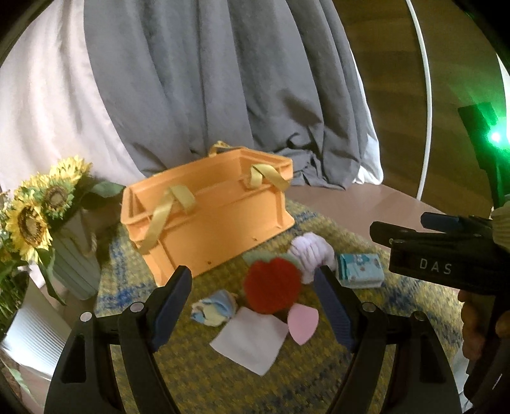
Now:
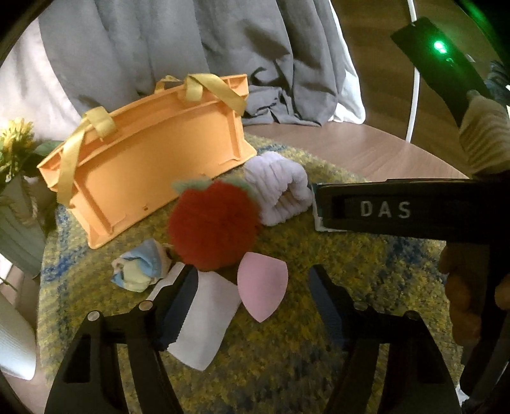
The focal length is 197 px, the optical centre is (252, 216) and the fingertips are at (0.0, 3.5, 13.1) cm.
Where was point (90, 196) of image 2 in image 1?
[166, 250]
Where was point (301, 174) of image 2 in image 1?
[330, 252]
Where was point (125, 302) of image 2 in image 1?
[198, 332]
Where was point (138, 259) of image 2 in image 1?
[216, 304]
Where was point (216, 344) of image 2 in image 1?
[272, 359]
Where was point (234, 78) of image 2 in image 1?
[283, 165]
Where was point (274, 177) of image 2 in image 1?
[313, 254]
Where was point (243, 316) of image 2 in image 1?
[289, 341]
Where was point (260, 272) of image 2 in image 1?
[303, 316]
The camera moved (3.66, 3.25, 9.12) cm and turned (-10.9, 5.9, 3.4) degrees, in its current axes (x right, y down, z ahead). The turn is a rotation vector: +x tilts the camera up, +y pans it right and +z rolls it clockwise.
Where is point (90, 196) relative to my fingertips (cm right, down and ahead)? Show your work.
Same point in image 1: (166, 250)
Lens distortion: too large to triangulate
Depth ~ 17.1 cm
Right of the camera ~ -19.1 cm
Down from the camera ~ -2.3 cm
Offset = (right, down, depth) - fingertips = (-19.1, -2.3, 17.1) - (0.0, 3.5, 13.1) = (-19.1, -5.8, 4.0) cm
Between the fingers? no
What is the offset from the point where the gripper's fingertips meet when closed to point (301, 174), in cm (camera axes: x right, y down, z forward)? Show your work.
Same point in image 1: (330, 252)
Lens distortion: too large to triangulate
Depth ~ 17.6 cm
Right of the camera ~ 4.5 cm
Down from the camera ~ -3.9 cm
Offset = (right, down, depth) - fingertips = (4.5, -3.9, 17.6) - (0.0, 3.5, 13.1) = (4.5, -7.4, 4.5) cm
Between the fingers? no
